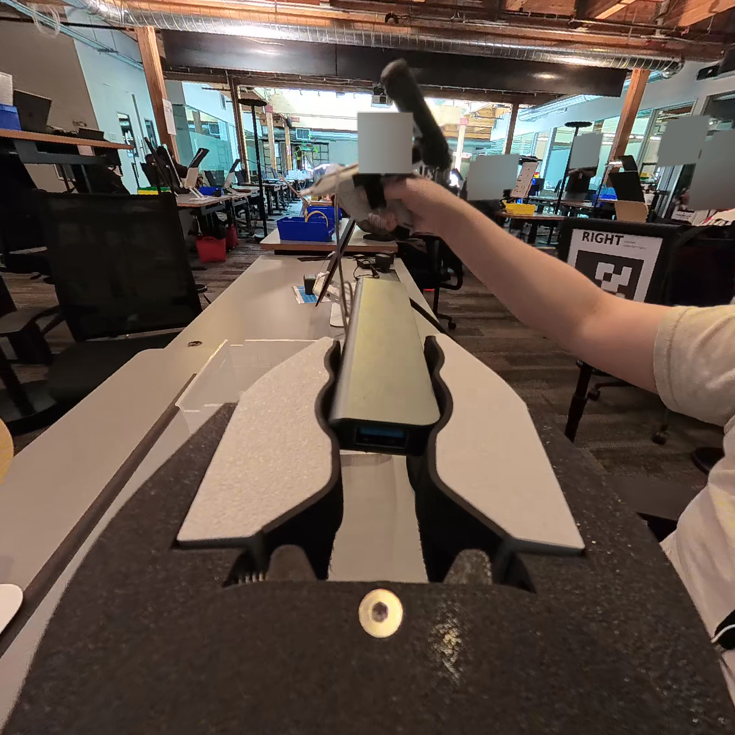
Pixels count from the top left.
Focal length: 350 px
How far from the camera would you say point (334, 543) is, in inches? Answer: 16.3
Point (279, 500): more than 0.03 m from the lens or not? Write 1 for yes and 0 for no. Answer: 1
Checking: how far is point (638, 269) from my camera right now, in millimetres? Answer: 692
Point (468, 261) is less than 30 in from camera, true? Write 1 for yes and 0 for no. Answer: 1
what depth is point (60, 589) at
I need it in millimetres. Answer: 372
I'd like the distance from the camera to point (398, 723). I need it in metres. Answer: 0.040
